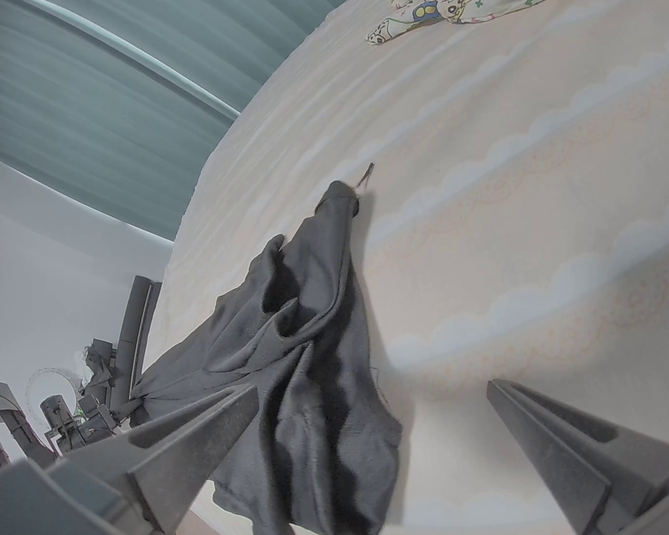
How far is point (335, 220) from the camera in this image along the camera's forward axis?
0.173m

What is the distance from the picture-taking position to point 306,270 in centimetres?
18.6

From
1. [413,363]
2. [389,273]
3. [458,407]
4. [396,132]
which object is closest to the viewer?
[458,407]

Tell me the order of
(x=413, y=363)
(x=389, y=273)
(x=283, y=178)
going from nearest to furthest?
(x=413, y=363)
(x=389, y=273)
(x=283, y=178)

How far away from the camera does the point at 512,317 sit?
8.9 centimetres

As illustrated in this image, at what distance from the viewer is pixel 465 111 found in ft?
0.451

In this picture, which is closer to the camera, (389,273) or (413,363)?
(413,363)

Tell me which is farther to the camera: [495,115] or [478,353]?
[495,115]

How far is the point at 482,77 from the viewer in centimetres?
13.3

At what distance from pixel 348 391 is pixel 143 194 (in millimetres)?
2432

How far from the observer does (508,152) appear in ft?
0.357

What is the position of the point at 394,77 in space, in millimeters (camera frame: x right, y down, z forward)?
(56, -193, 213)

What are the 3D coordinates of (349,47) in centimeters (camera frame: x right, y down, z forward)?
(1.6, -38.5, 35.4)

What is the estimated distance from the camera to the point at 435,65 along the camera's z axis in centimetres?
17.4

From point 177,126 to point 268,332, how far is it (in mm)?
1882

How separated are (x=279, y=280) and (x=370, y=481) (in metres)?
0.150

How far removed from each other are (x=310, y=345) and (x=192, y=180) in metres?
2.123

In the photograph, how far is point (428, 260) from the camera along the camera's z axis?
0.128 m

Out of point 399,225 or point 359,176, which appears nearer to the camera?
point 399,225

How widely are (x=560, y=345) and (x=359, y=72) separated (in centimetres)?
35.9

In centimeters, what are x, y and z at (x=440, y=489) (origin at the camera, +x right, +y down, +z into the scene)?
(4.2, 9.6, 8.1)

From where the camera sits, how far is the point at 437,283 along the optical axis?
120 mm

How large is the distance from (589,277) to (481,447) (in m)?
0.081
